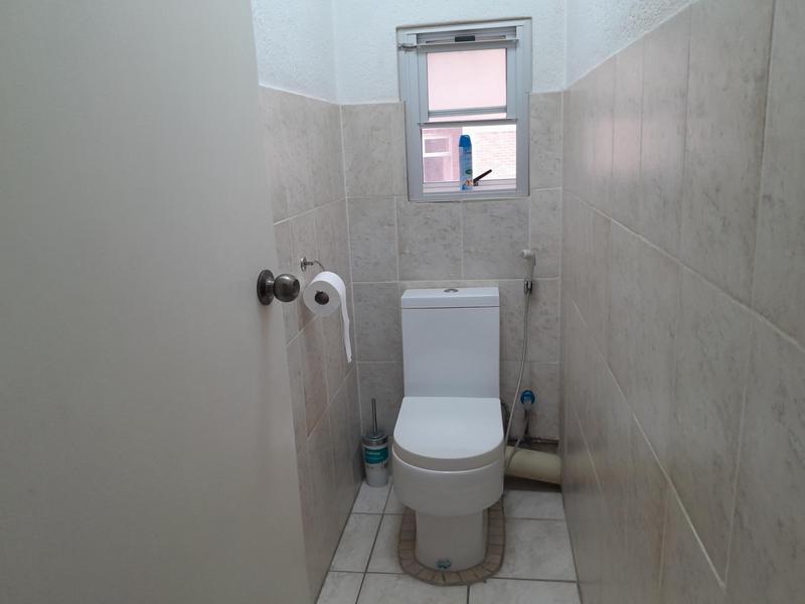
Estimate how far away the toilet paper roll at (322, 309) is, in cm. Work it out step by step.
Edge pixels: (302, 290), (351, 357)
Physical span: about 23.9 cm
Span in the image = sqrt((351 - 302)^2 + (357 - 290)^2) = 83 px
Focal length: about 600 px
Depth = focal length * physical span / span in the image = 600 * 23.9 / 83 = 172.8 cm
